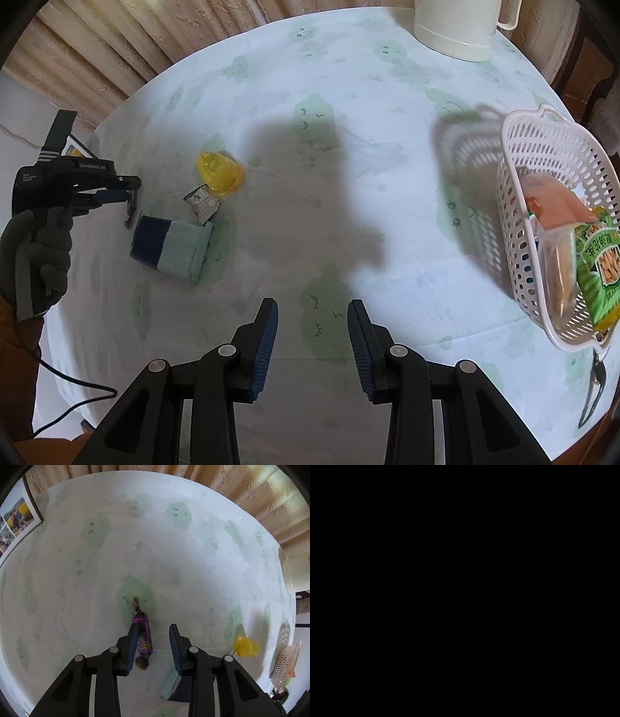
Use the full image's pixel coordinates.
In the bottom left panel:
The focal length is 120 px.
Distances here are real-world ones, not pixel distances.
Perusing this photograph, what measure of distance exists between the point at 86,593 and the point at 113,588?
1.38 inches

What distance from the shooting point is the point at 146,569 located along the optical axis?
142 millimetres

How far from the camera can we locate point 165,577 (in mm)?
145

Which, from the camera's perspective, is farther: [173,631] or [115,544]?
[115,544]

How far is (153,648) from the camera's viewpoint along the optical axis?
5.27 inches

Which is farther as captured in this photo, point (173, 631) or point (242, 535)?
point (242, 535)

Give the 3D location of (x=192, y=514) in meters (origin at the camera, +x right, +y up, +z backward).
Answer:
(0.066, 0.143, -0.164)

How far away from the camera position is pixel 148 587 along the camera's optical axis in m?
0.141

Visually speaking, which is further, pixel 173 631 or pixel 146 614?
pixel 146 614

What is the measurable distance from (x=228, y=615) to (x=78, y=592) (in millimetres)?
212

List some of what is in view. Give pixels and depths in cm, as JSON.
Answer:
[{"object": "purple twist-wrapped candy", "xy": [144, 635], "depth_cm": 12.1}]

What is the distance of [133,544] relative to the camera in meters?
0.143

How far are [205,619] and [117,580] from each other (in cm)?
12.2

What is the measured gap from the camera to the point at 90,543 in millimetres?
135

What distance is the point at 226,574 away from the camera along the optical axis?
0.162 meters

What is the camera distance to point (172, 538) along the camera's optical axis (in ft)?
0.501

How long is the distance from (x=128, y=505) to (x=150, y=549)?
0.094 meters

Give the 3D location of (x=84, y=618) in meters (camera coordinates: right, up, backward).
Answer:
(-0.085, -0.026, -0.125)
